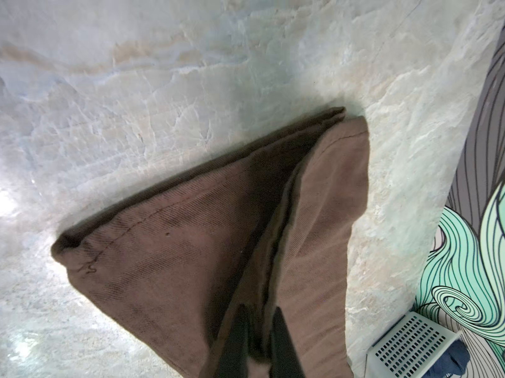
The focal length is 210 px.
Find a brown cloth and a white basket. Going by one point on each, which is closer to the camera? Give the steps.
Brown cloth: pixel (153, 282), depth ≈ 15.6 cm
White basket: pixel (406, 352), depth ≈ 55.6 cm
Depths: 15.6 < 55.6
Closer: brown cloth
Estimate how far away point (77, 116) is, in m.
0.10
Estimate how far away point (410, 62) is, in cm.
19.7
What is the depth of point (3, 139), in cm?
9.4
